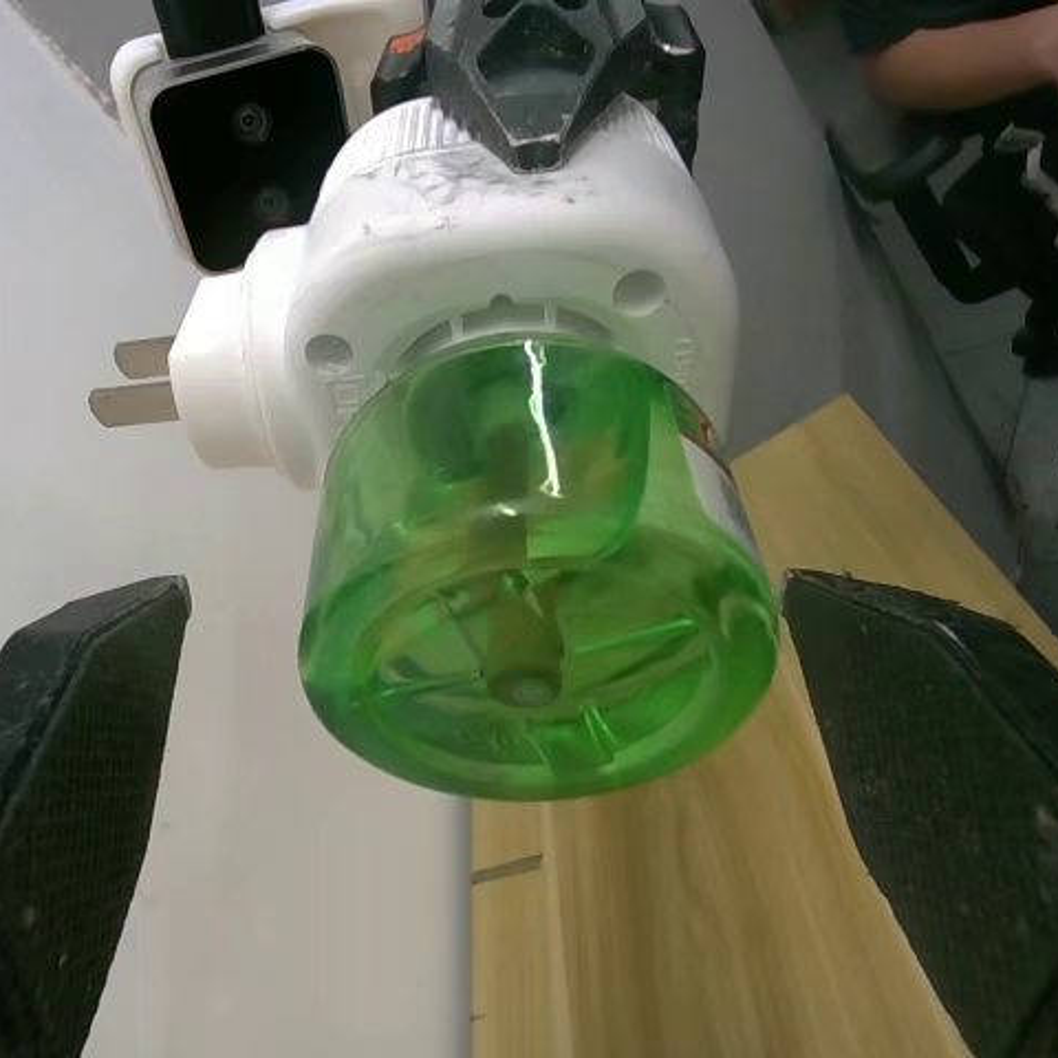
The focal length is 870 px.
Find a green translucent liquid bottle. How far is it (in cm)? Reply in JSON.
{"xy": [541, 616], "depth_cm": 8.4}
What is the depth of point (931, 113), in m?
0.872
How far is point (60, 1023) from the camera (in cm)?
6.6
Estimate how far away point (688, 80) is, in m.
0.115
